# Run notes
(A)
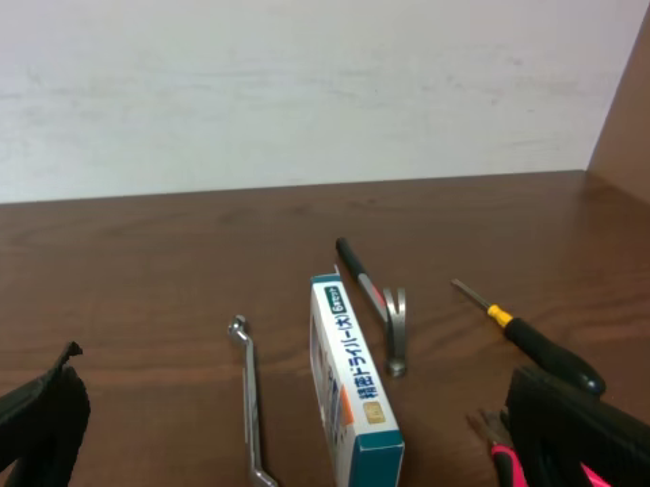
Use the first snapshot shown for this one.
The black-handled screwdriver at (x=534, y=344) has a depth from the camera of 34.3cm.
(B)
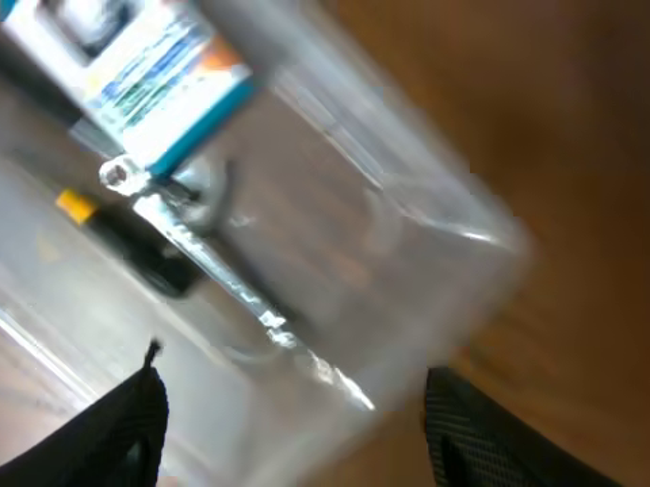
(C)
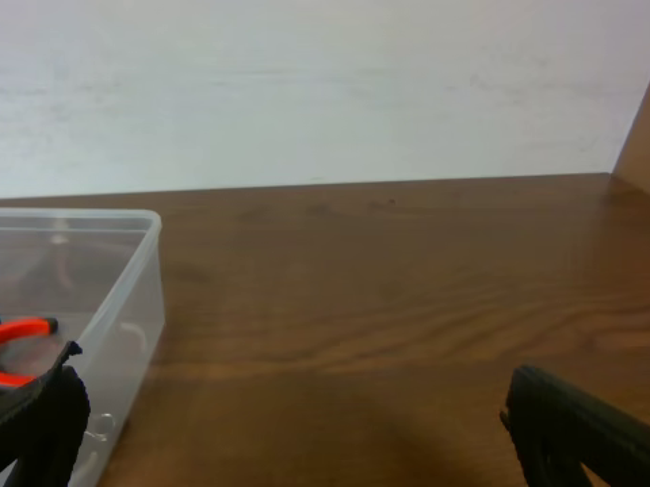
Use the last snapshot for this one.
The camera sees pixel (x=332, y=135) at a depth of 59.7cm.
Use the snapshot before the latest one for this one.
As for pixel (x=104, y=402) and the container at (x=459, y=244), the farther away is the container at (x=459, y=244).
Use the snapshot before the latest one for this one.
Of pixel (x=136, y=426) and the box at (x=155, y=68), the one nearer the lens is pixel (x=136, y=426).
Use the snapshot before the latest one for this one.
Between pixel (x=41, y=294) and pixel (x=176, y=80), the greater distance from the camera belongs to pixel (x=41, y=294).
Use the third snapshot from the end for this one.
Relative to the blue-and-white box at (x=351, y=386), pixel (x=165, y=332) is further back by 13.9cm.
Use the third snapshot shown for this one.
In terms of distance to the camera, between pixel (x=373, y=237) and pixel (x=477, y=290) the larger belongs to pixel (x=373, y=237).
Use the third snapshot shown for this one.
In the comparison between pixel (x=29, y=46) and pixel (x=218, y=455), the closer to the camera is pixel (x=218, y=455).
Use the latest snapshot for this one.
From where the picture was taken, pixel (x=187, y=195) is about 58.9cm away.
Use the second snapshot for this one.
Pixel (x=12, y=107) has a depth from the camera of 26.8cm.
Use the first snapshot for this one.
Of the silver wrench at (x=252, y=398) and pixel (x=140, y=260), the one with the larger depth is pixel (x=140, y=260).
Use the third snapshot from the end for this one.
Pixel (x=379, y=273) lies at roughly 44.3cm from the camera.
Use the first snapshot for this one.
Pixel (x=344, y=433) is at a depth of 21.5cm.
